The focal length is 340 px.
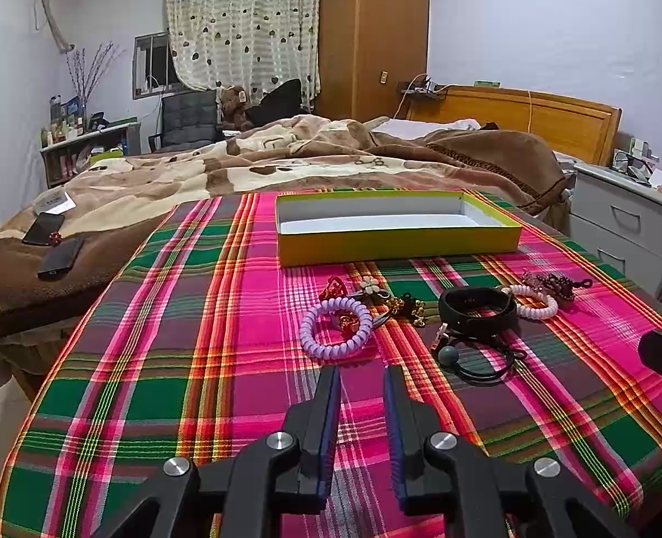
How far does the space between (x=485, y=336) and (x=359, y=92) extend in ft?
7.061

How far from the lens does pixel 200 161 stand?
3.659 ft

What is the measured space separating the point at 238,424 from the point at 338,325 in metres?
0.105

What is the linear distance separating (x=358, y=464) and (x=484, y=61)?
81.92 inches

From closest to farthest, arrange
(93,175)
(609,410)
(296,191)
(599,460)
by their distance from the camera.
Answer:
(599,460) → (609,410) → (296,191) → (93,175)

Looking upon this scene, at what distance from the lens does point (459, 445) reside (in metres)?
0.070

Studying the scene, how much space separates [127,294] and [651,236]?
1.120 meters

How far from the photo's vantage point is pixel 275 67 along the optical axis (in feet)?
8.008

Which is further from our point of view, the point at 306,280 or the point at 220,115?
the point at 220,115

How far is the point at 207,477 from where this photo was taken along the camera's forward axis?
2.64 inches

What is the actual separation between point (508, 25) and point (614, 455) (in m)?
2.011

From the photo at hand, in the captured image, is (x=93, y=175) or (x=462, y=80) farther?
(x=462, y=80)

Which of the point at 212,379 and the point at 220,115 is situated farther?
the point at 220,115

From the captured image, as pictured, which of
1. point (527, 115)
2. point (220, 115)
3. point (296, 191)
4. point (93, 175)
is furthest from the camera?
point (220, 115)

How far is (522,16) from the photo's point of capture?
1191mm

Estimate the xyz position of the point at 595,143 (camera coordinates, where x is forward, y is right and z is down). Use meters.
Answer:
(0.987, 1.040, -0.530)

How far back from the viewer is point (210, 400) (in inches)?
7.04

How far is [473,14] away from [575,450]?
88.77 inches

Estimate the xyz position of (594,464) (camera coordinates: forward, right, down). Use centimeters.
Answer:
(11.8, 14.0, 10.5)

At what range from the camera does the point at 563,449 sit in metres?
0.132

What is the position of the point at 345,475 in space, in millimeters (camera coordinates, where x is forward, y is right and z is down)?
(137, 5, 96)

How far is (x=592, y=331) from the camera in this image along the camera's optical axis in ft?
0.736

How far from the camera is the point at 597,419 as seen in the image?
14.5 cm
